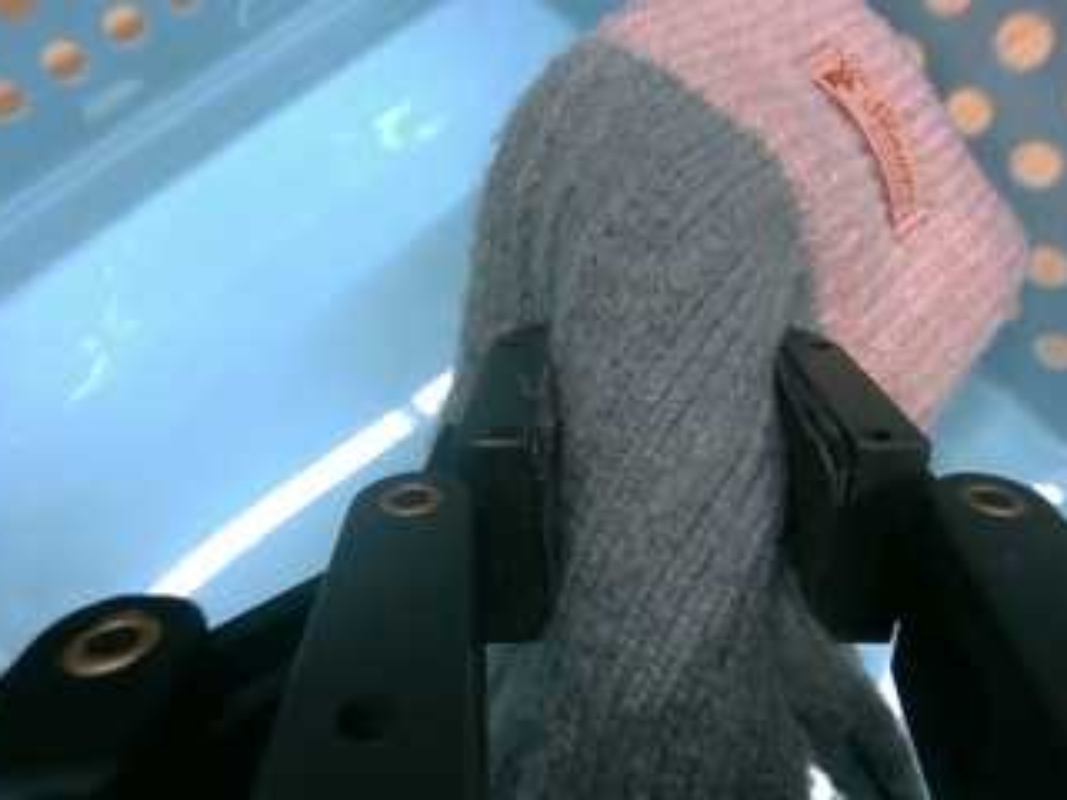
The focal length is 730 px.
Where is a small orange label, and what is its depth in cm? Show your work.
Pixel: (838, 75)
Edges: (827, 47), (923, 222)
Apparent size = √((923 − 827)² + (222 − 47)²) = 200 px
Physical size ≈ 3.2 cm
Depth = focal length × physical size / apparent size = 730 × 3.2 / 200 = 11.7 cm
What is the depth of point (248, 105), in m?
0.180
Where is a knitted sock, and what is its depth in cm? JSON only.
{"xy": [685, 231], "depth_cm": 9.9}
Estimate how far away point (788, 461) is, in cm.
9.1
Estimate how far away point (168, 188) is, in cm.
17.4
